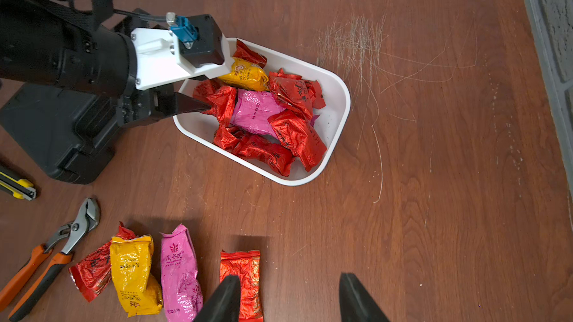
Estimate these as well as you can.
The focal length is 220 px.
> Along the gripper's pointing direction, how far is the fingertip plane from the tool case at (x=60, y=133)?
9.9 inches
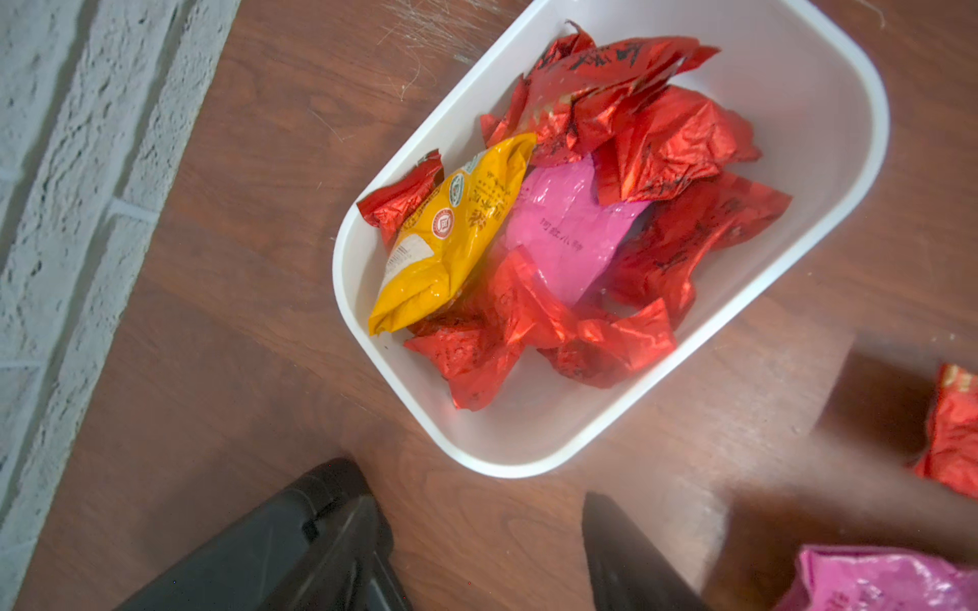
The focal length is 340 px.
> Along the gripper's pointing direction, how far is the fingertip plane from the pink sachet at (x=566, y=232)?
4.8 inches
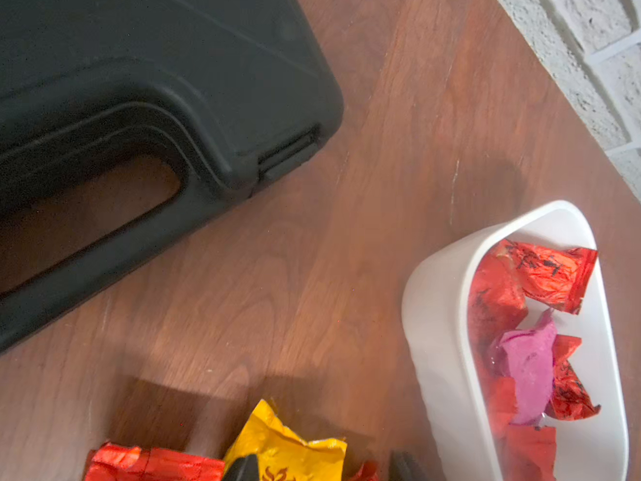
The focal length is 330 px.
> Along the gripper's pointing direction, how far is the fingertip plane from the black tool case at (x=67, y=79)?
2.1 inches
